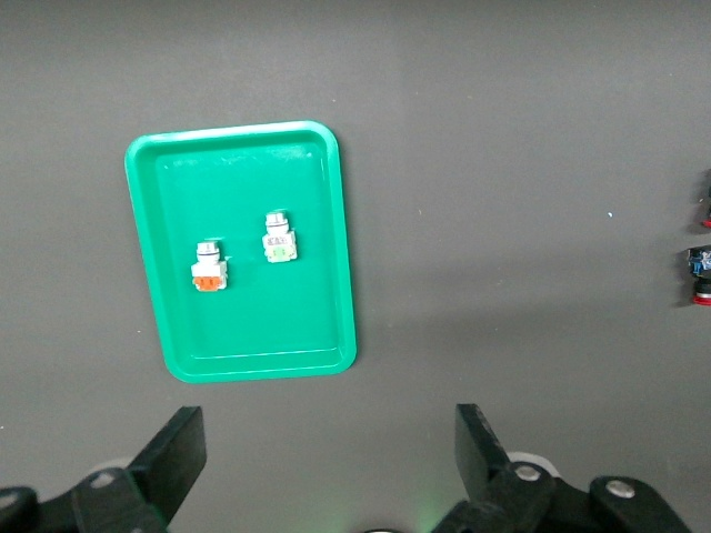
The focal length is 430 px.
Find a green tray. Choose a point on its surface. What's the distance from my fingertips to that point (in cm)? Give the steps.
Where the fingertips would meet: pixel (331, 434), depth ≈ 16.4 cm
Green tray: pixel (208, 183), depth ≈ 55.6 cm
Ahead = object depth - fingertip depth = 55.6 - 16.4 = 39.2 cm
Right of the fingertips ≈ -18.5 cm
Down from the fingertips ≈ -17.6 cm
Distance = √(ahead² + right² + down²) = √(39.2² + (-18.5)² + (-17.6)²) = 46.8 cm
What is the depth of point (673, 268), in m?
0.57
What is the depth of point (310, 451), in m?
0.65
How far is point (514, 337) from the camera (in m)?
0.60
